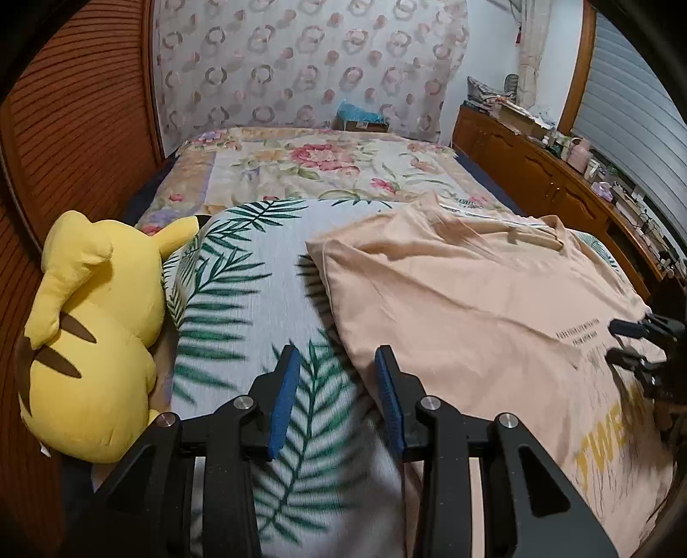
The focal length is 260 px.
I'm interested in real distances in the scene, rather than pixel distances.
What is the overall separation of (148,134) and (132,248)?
0.740 m

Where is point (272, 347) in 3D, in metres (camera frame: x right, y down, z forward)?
(-0.035, 0.032, 0.143)

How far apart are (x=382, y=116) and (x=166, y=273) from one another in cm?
190.6

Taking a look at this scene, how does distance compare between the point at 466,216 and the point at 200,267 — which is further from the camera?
the point at 466,216

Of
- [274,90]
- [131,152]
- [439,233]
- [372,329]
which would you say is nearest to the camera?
[372,329]

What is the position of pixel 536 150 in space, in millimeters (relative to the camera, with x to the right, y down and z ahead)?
(1235, -859, 1124)

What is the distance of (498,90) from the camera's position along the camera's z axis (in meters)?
1.474

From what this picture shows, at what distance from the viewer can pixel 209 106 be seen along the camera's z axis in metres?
1.377

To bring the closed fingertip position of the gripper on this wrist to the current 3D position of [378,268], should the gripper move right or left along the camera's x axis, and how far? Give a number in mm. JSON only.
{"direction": "right", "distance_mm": 28}

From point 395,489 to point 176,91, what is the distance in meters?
2.174

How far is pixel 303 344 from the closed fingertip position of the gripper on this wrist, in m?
0.024

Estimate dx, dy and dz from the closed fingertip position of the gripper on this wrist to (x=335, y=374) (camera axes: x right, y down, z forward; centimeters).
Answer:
(0.0, 1.1, 0.6)

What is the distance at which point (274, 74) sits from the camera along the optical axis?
51.97 inches

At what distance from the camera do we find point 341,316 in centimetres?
15.1

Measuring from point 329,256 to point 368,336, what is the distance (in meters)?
0.060

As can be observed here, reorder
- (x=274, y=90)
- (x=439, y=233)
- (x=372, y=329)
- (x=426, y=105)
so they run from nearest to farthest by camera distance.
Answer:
(x=372, y=329) < (x=439, y=233) < (x=274, y=90) < (x=426, y=105)

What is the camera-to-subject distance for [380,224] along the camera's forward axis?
0.208 meters

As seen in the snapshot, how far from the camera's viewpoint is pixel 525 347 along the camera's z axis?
0.156 meters

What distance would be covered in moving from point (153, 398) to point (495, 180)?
2104 millimetres

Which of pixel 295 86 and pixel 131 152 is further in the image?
pixel 295 86

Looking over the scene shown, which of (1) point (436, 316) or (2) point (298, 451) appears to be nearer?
(2) point (298, 451)

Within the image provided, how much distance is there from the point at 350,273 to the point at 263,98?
6.211 feet

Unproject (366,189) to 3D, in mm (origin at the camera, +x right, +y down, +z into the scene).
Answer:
(93, -314, 795)

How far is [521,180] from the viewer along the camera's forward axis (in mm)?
1310

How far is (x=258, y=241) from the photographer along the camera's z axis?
7.71 inches

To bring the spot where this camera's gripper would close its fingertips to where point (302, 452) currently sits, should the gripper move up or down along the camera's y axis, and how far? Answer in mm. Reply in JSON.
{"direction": "down", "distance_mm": 43}

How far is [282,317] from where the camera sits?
0.510 ft
